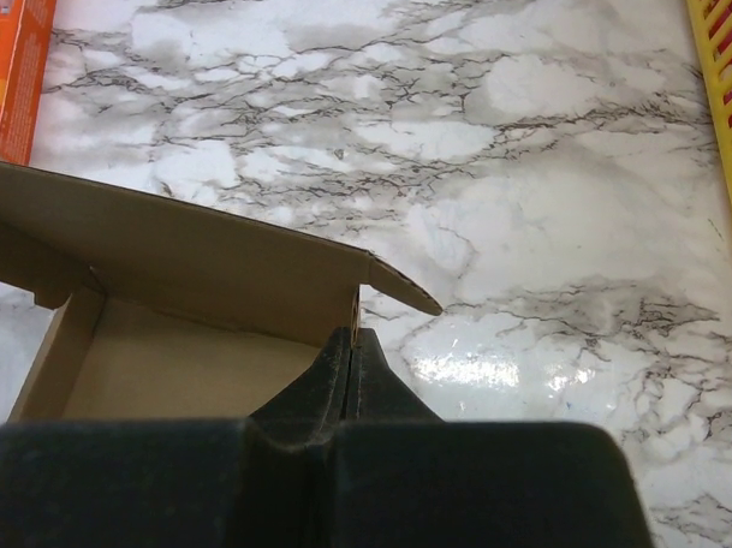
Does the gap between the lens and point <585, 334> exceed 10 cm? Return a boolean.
true
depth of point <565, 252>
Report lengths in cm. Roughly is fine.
24 cm
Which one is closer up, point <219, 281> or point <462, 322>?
point <219, 281>
